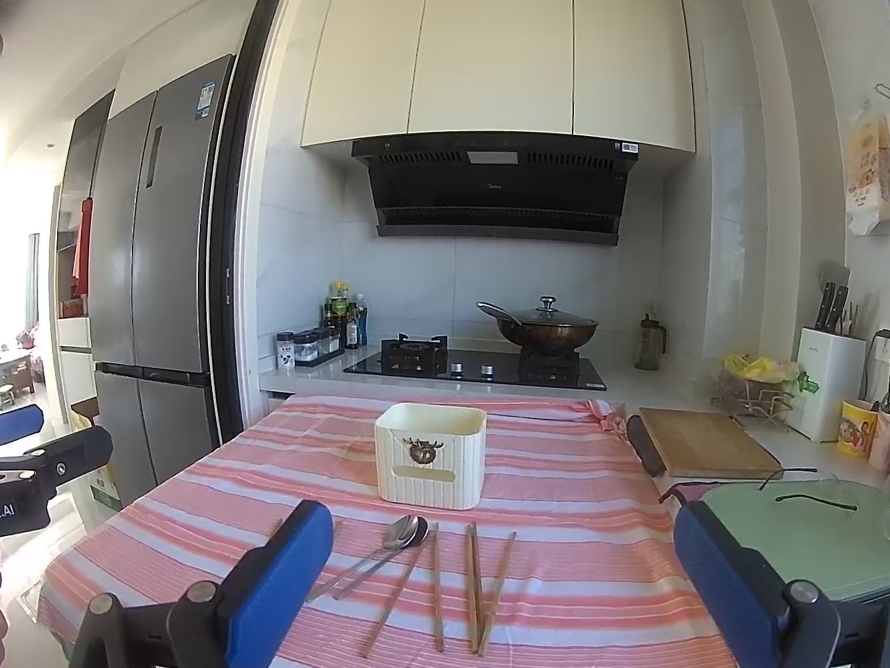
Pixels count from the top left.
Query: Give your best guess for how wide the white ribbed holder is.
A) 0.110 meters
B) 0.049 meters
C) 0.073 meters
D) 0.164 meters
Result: D) 0.164 meters
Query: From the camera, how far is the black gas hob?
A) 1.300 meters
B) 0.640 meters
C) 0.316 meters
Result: A) 1.300 meters
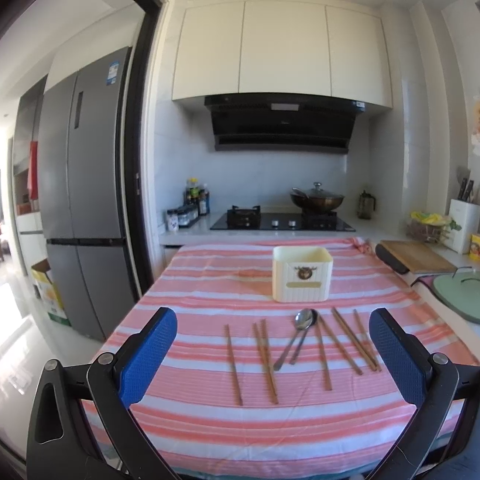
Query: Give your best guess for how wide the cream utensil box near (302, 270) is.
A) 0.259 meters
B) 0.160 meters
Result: B) 0.160 meters
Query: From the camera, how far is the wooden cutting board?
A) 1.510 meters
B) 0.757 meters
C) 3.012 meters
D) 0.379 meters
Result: B) 0.757 meters
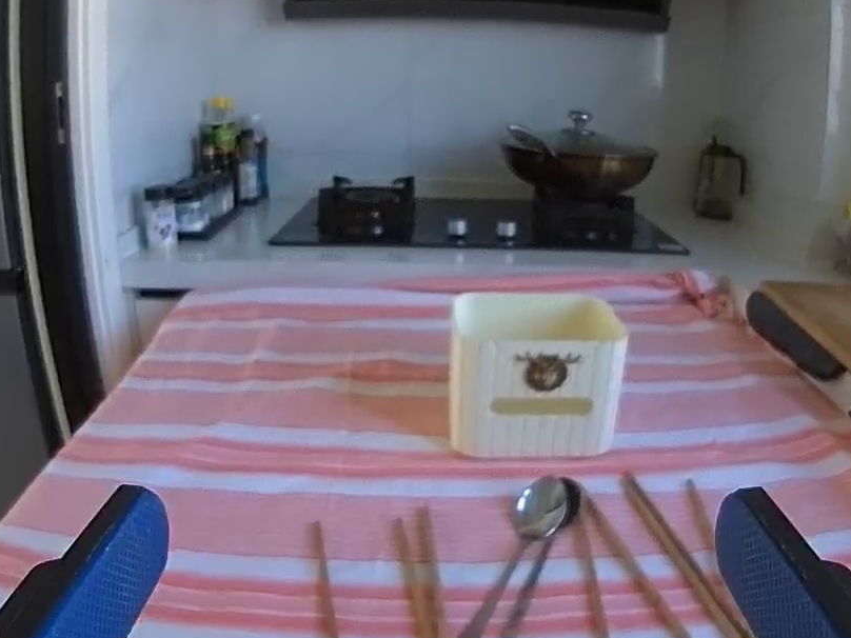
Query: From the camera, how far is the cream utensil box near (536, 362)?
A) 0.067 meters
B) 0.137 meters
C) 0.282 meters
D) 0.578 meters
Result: D) 0.578 meters
